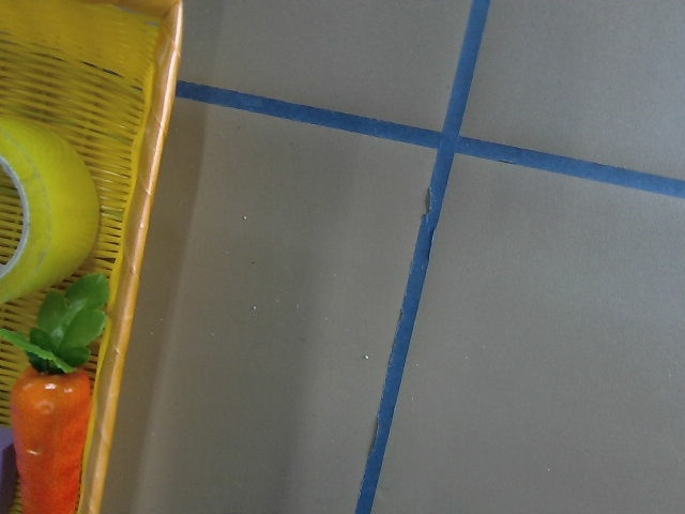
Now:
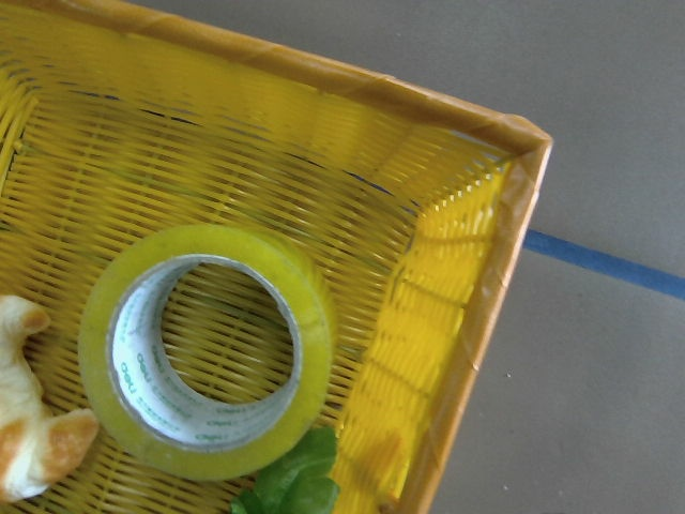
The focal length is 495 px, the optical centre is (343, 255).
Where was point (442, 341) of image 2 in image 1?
[136, 178]
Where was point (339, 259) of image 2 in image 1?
[91, 138]
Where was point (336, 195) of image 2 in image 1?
[79, 83]
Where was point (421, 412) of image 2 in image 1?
[126, 235]
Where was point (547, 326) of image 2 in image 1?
[270, 173]
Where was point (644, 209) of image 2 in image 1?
[335, 66]
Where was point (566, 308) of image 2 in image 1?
[283, 157]
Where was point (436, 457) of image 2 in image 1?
[131, 263]
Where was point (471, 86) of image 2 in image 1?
out of view
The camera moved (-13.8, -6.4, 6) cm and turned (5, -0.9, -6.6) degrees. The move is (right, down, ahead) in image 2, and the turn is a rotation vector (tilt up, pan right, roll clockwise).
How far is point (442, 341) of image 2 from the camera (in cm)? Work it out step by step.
Same point in image 1: (136, 178)
Lens distortion: small
With the camera's turn undone = (136, 178) rotated by (-5, 0.9, 6.6) degrees = (155, 200)
Disparity in x = 155 - 442 = -287 px
Pixels from centre = 155 - 343 = -188 px
Depth = (focal length · move right - pixels from centre · move ahead) / disparity = (495 · (-13.8) - (-188) · 6) / (-287) = (-6831 - (-1128)) / (-287) = -5703 / (-287) = 19.9 cm
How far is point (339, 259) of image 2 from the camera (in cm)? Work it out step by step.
Same point in image 1: (91, 138)
Lens distortion: small
With the camera's turn undone = (91, 138) rotated by (-5, 0.9, 6.6) degrees = (118, 157)
Disparity in x = 118 - 339 = -221 px
Pixels from centre = 118 - 343 = -225 px
Depth = (focal length · move right - pixels from centre · move ahead) / disparity = (495 · (-13.8) - (-225) · 6) / (-221) = (-6831 - (-1350)) / (-221) = -5481 / (-221) = 24.8 cm
